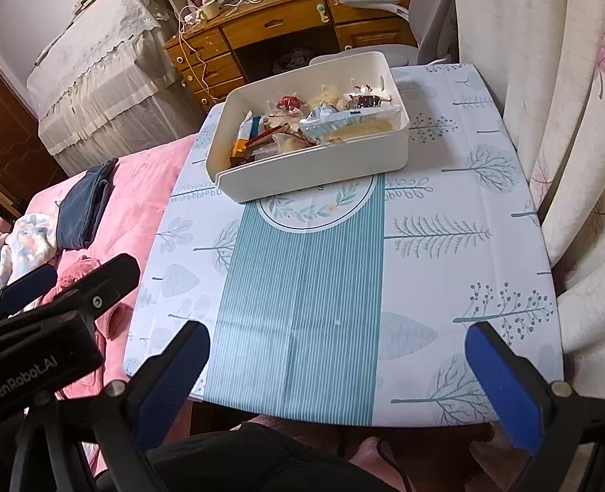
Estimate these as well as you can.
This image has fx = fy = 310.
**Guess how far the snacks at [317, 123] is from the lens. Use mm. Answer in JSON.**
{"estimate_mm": 371}

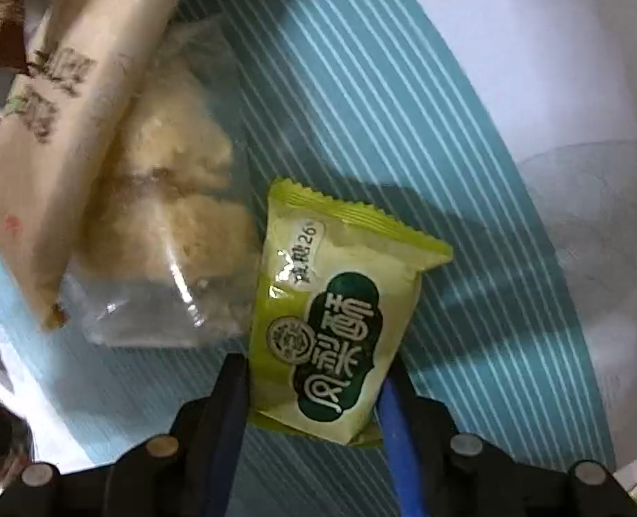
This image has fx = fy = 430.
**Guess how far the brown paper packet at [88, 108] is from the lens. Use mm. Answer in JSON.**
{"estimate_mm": 94}

